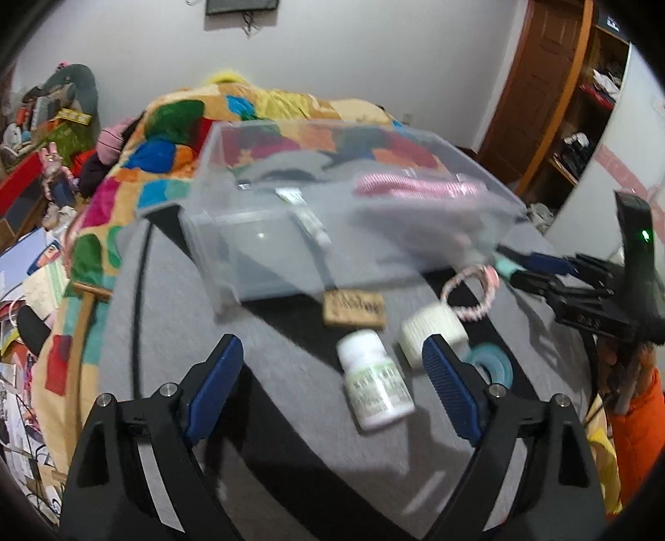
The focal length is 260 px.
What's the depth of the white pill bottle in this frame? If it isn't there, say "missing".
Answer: In camera coordinates, the white pill bottle has a depth of 0.110 m.
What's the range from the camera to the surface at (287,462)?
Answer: The camera is separated from the surface at (287,462) by 0.102 m.
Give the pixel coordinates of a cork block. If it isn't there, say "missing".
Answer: (353,308)
